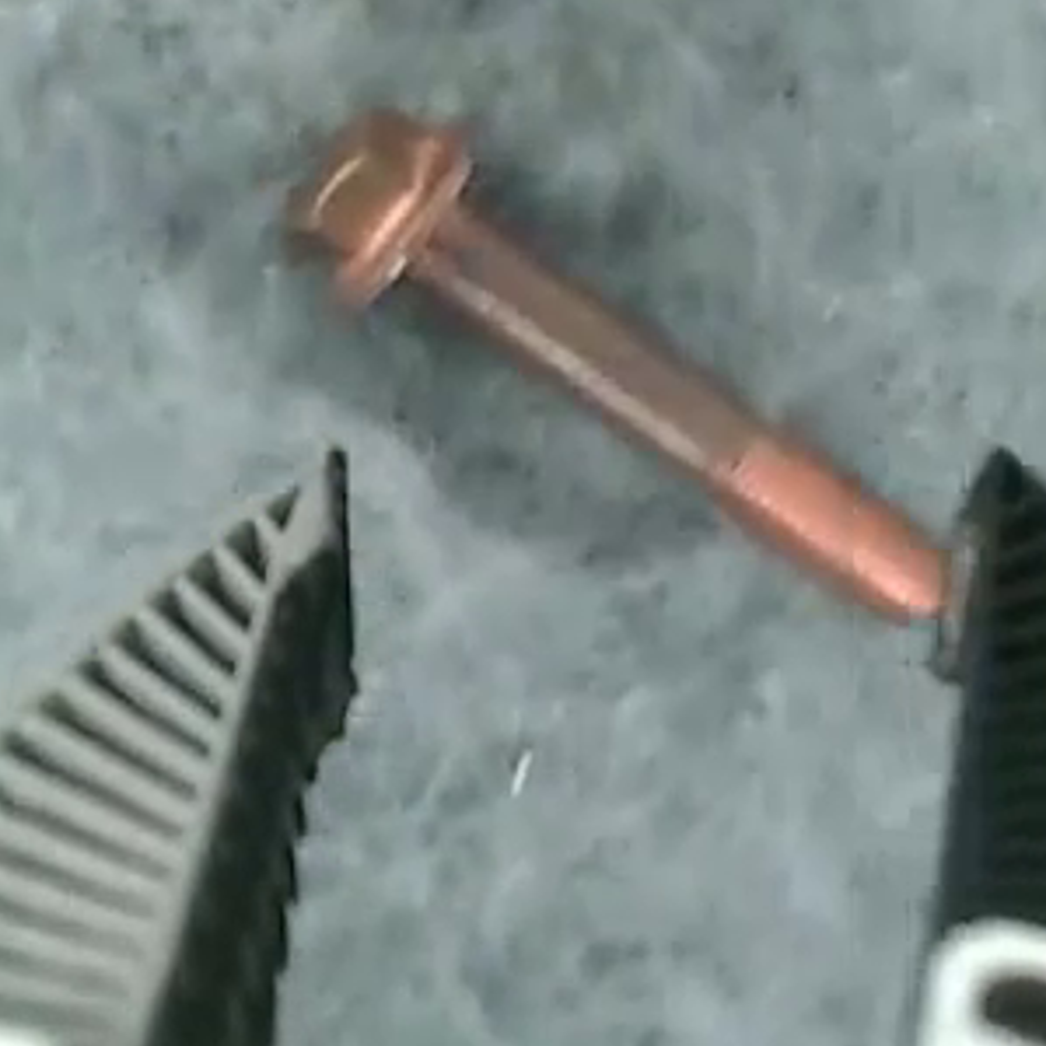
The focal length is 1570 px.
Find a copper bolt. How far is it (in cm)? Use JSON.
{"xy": [585, 362], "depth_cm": 13.3}
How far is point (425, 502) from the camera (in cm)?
13.9
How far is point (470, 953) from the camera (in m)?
0.14
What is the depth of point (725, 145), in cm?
13.8
